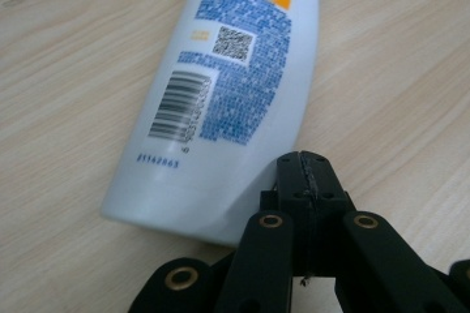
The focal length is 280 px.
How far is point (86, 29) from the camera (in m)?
0.144
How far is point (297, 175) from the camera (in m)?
0.089
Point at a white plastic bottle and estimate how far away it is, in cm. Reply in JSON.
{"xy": [218, 124], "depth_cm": 10.6}
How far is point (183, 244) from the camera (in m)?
0.118
